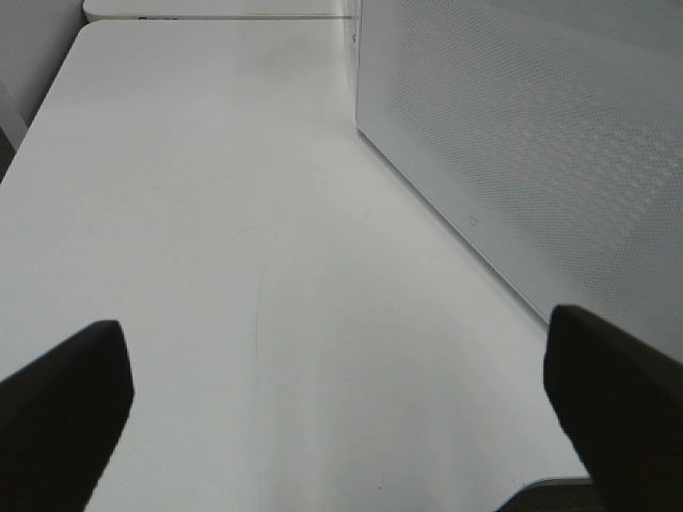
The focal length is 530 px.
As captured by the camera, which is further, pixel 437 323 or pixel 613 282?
pixel 437 323

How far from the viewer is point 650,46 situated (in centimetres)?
25.5

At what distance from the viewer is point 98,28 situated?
2.263 ft

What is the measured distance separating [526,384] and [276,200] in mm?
264

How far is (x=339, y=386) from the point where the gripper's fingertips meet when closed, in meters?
0.267

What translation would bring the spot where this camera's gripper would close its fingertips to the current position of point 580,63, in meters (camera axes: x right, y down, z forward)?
(0.132, -0.125, 0.172)

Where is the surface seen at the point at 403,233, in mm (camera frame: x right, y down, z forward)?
(57, 0, 468)

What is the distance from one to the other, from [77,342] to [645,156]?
28.1cm

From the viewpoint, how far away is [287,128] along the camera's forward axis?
0.561 metres

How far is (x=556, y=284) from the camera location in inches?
14.84

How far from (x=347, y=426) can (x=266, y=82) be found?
0.409 m

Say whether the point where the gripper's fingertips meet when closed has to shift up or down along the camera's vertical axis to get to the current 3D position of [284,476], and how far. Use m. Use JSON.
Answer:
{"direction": "down", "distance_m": 0.123}

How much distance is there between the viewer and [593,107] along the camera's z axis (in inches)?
11.63

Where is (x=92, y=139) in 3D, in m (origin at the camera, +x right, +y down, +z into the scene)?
(-0.255, -0.096, 0.548)

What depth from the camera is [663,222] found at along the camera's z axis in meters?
0.284

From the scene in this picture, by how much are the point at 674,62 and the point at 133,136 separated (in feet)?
1.574

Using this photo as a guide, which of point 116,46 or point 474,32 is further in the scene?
point 116,46

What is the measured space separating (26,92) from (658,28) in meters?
0.608

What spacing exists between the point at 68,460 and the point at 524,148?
324 mm

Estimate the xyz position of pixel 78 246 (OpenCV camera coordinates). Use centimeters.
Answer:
(-22.4, 1.2, 45.6)

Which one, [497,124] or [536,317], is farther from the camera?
[536,317]

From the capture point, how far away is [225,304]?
0.419m

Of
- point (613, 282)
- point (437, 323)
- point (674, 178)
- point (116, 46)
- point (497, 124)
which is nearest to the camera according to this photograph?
point (674, 178)

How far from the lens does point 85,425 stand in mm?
102

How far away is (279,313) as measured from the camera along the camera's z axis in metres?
0.414

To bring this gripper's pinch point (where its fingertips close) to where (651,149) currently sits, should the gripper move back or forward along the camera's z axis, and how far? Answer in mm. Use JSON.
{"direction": "forward", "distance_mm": 154}

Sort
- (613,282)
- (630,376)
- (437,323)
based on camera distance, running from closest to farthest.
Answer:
(630,376), (613,282), (437,323)
